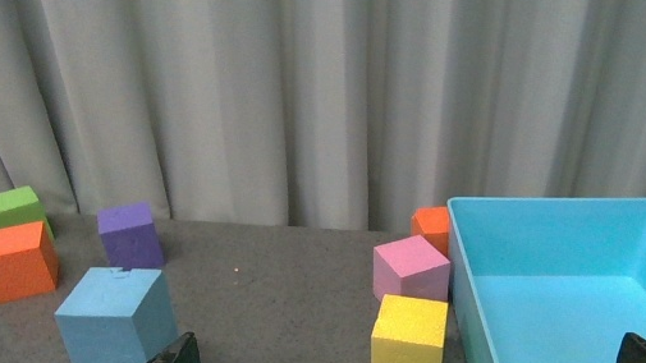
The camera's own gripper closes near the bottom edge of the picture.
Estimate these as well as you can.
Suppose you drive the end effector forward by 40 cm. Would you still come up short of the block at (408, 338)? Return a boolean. false
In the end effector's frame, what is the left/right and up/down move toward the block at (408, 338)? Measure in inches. You'd move 1.3 in to the right and 8.5 in down.
